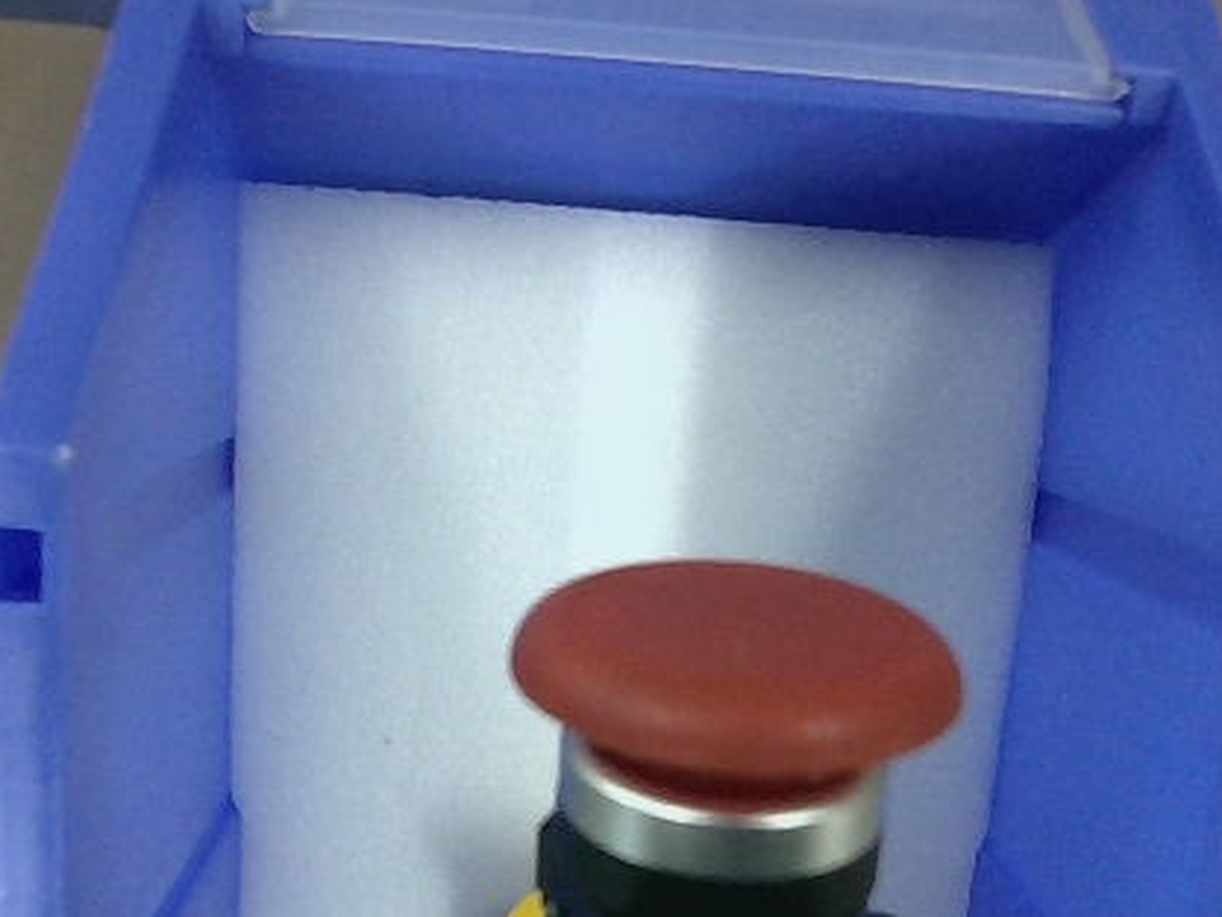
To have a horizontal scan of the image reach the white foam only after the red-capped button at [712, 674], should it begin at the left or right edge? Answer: Right
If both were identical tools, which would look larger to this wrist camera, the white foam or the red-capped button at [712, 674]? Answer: The red-capped button
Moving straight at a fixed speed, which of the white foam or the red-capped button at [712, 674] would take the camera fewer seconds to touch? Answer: The red-capped button
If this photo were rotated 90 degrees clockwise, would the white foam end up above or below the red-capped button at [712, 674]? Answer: Above
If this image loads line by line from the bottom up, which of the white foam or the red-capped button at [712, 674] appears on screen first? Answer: The red-capped button
